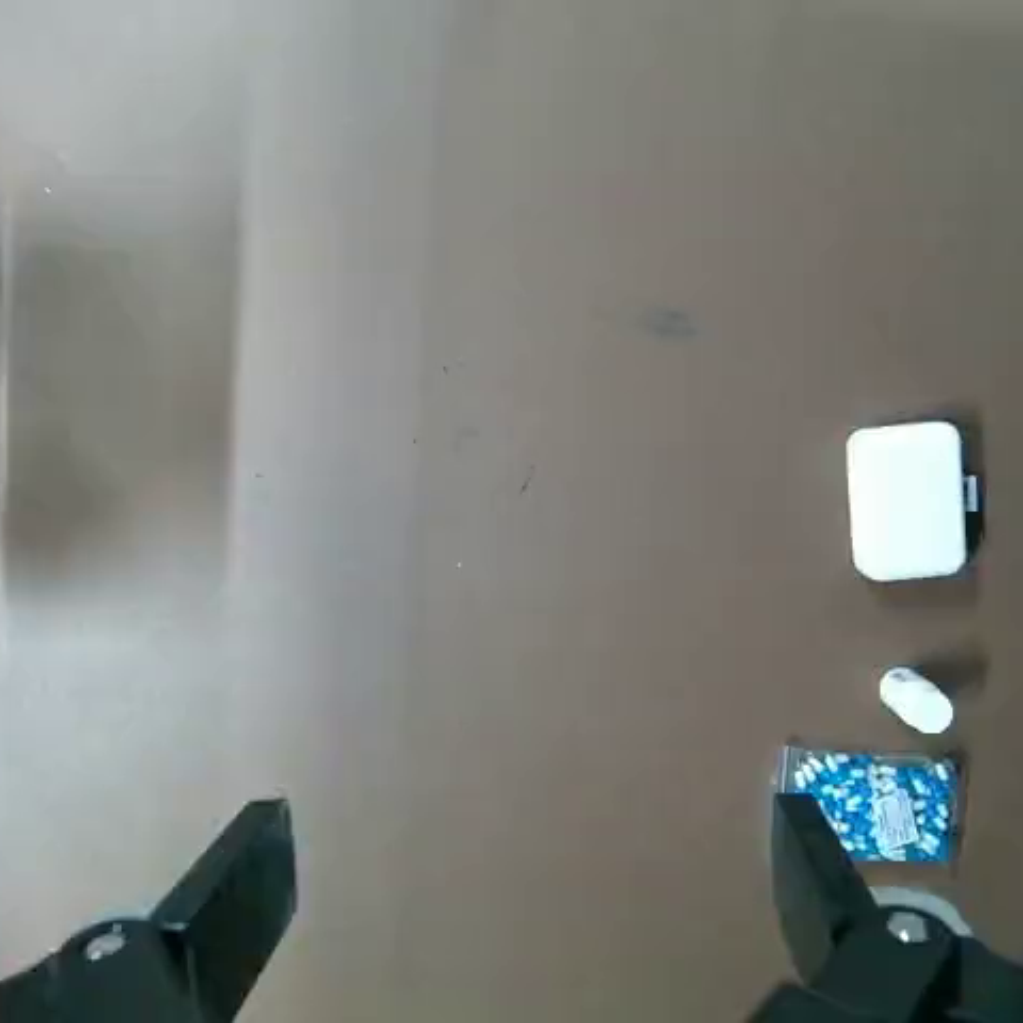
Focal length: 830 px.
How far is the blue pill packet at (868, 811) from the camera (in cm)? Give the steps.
True span ≈ 8.3 cm
Endpoints: (865, 862), (872, 754)
Span in pixels = √((872 − 865)² + (862 − 754)²) = 108 px
Distance from the camera = focal length × true span ÷ span in pixels = 830 × 8.3 ÷ 108 = 63.8 cm
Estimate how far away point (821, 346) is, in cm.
59.5
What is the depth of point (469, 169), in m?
0.575
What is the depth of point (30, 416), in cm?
58.6
